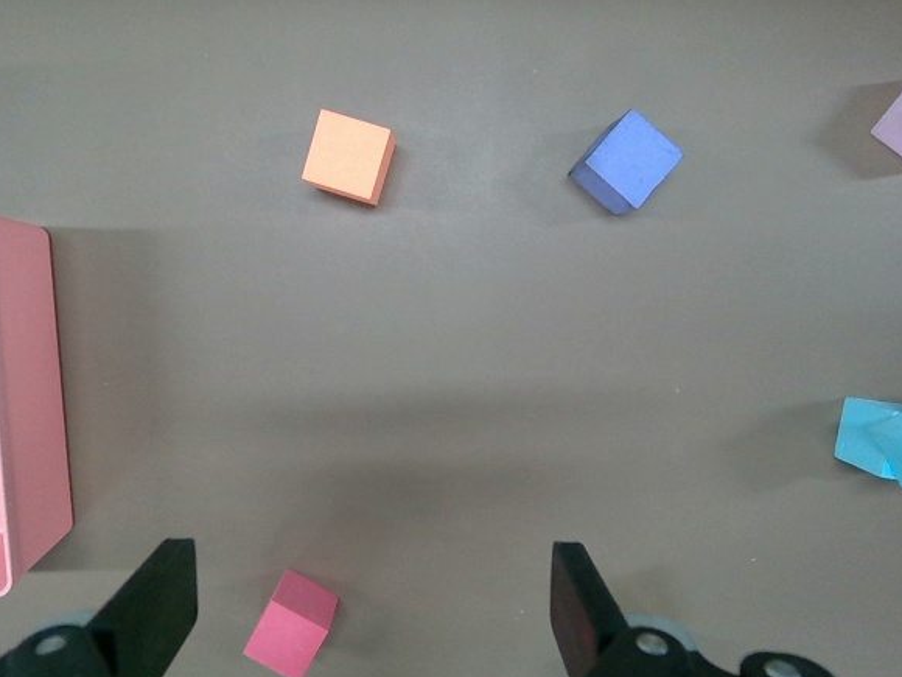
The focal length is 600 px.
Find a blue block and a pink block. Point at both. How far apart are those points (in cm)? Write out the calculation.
Blue block: at (870, 444), depth ≈ 52.5 cm
Pink block: at (293, 627), depth ≈ 53.8 cm
Difference across the image ≈ 53.6 cm
Depth difference = 53.8 − 52.5 = 1.3 cm
Straight-line distance = √(difference across the image² + depth difference²) = √(53.6² + 1.3²) = 53.6 cm
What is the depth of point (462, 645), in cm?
59.6
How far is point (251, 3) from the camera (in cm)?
54.4
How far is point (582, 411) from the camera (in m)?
0.571
